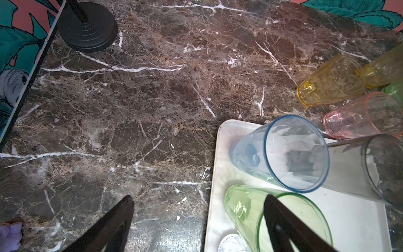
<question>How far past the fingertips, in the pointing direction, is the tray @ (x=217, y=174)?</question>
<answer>14.3 cm</answer>
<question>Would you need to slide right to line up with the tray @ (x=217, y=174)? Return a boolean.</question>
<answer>true</answer>
